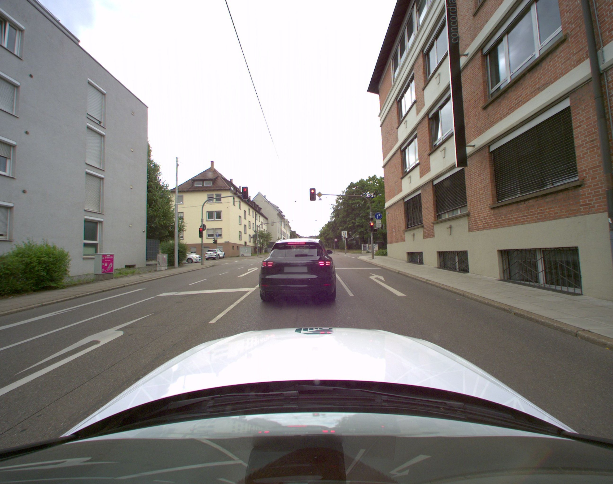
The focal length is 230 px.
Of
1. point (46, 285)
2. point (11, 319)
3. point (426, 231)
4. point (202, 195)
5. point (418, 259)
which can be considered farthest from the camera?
point (202, 195)

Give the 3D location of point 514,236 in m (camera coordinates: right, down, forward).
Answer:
(6.49, -0.14, 7.30)

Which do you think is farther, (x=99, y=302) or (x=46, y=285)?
(x=46, y=285)

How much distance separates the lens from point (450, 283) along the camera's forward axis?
25.1 feet

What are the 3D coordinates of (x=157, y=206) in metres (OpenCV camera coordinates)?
(-12.88, -2.83, 19.32)

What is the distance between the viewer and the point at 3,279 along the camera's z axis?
7.68 meters

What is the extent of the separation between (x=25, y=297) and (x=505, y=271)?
16532 millimetres

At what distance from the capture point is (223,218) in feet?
124

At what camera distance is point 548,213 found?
626 centimetres

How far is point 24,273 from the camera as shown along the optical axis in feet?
26.8

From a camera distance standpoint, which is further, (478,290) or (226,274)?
(226,274)

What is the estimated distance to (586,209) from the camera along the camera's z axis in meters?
5.41

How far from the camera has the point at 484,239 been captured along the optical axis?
8.57 meters

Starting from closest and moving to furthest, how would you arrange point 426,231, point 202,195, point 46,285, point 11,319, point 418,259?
1. point 11,319
2. point 46,285
3. point 426,231
4. point 418,259
5. point 202,195

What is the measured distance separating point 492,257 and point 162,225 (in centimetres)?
2275

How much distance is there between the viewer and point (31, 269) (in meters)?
8.40

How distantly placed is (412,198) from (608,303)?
12.4m

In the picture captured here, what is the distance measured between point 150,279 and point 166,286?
3092 millimetres

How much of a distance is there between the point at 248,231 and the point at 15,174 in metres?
38.7

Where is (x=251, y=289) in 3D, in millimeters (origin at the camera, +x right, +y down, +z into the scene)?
(-1974, 1608, 7708)

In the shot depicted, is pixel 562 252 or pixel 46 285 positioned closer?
pixel 562 252

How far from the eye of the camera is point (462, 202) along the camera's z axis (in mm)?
10053

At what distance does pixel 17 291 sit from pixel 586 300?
16.8 m
